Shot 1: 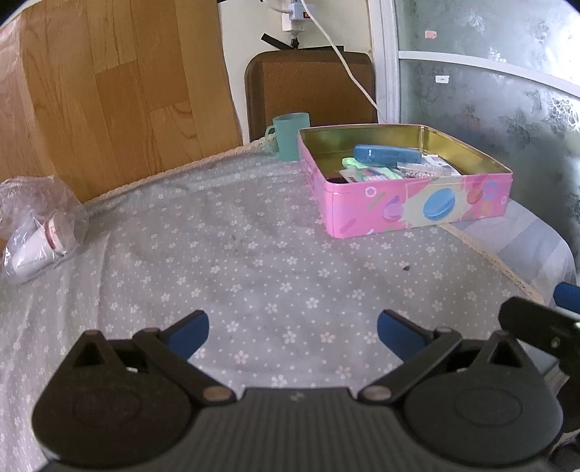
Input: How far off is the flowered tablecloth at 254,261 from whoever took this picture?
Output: about 305mm
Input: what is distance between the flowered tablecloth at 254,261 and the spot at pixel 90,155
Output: about 422mm
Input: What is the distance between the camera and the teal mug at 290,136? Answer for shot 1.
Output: about 535mm
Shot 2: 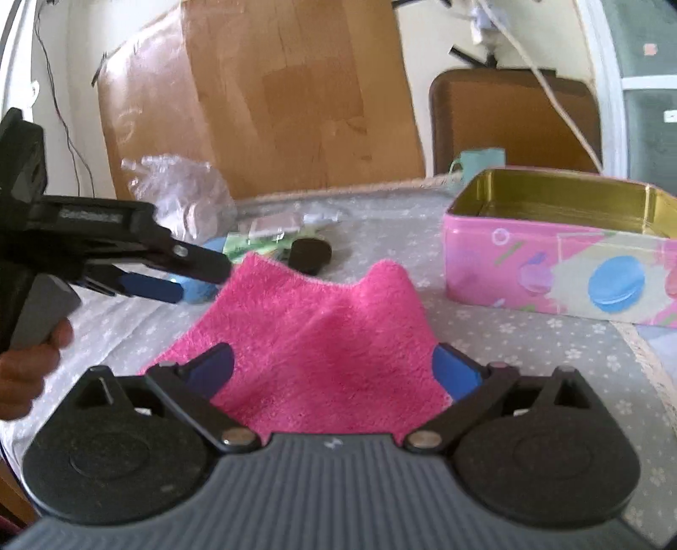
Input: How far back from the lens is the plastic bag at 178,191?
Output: about 562mm
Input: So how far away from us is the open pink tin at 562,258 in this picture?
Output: about 173mm
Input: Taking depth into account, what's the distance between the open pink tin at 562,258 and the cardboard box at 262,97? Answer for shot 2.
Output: about 555mm
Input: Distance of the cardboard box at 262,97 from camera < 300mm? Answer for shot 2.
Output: no
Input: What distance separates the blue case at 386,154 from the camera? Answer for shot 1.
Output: about 403mm
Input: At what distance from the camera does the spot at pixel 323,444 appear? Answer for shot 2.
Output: about 55mm
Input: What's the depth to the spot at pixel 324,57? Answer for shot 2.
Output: about 471mm
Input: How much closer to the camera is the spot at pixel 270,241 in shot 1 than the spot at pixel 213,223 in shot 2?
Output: 220mm
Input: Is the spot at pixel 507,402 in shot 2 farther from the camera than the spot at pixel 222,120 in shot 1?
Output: no
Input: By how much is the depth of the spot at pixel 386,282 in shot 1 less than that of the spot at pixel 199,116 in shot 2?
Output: 292mm
